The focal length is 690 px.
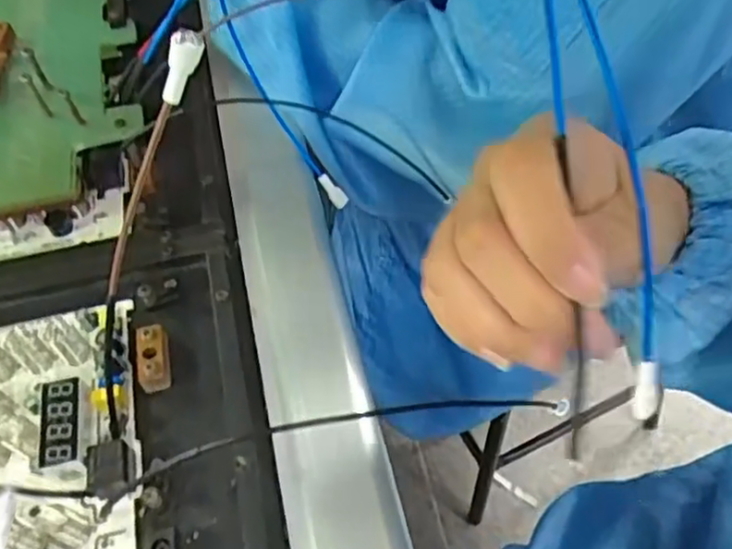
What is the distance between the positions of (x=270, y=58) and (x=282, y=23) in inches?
0.92

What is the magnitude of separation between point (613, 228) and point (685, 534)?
0.31 metres

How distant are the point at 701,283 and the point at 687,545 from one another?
228 mm

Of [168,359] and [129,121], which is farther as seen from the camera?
[129,121]

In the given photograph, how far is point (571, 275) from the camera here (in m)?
0.17

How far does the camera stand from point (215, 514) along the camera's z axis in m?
0.30

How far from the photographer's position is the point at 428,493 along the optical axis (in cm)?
105.2

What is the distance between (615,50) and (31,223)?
1.074ft

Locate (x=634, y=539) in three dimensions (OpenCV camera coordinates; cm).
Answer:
(17.1, 16.7, 43.1)

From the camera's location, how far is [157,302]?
0.36 meters

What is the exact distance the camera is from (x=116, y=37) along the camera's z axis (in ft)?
1.38

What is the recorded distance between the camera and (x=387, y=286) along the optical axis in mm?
623

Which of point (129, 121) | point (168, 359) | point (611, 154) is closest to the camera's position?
point (611, 154)

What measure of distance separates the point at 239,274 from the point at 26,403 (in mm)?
114

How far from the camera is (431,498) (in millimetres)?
1050

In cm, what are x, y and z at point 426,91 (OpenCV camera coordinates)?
(3.6, -10.6, 39.2)

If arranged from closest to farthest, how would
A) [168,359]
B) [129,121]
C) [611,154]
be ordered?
1. [611,154]
2. [168,359]
3. [129,121]

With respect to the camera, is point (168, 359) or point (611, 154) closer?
point (611, 154)

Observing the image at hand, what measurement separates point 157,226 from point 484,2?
0.702 ft

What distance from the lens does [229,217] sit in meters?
0.38

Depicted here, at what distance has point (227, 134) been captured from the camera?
40.6cm

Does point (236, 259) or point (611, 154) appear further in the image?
point (236, 259)

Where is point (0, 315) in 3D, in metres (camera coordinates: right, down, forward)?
(-0.186, 0.021, 0.366)
